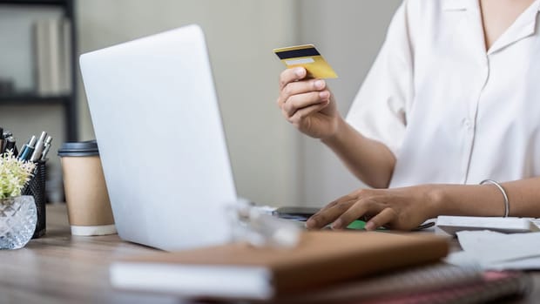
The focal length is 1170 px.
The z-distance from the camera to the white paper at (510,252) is 1.096 meters.
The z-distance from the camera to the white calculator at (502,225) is 1.235 meters.
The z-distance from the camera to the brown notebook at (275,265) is 0.835 meters.
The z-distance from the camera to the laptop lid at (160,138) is 1.107 meters.
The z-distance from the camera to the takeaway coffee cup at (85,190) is 1.388 meters.
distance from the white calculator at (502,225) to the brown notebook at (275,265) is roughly 0.462 meters
